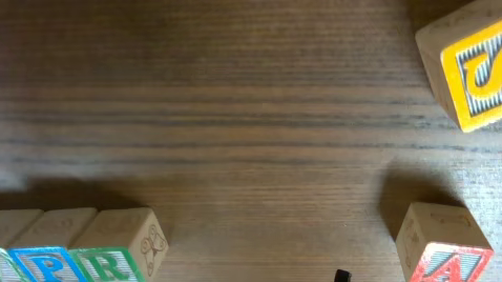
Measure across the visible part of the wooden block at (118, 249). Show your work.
Real span ~ 4.6 cm
Endpoints: (74, 249), (167, 249)
Span in the image = 167 - 74 = 93 px
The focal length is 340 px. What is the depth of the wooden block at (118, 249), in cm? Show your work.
Distance from the camera = focal length * real span / span in the image = 340 * 4.6 / 93 = 16.8 cm
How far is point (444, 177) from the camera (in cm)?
16.1
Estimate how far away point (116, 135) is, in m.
0.156
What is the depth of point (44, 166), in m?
0.168
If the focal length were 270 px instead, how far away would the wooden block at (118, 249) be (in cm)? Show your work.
Distance from the camera = focal length * real span / span in the image = 270 * 4.6 / 93 = 13.4 cm
